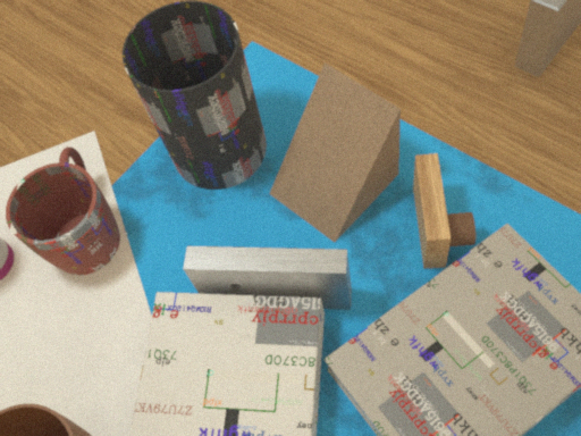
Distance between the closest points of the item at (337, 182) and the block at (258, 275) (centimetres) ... 5.0 centimeters
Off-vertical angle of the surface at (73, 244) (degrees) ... 2 degrees
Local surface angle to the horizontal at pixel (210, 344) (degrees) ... 0 degrees
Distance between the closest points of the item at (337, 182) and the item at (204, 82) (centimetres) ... 3.2 centimeters
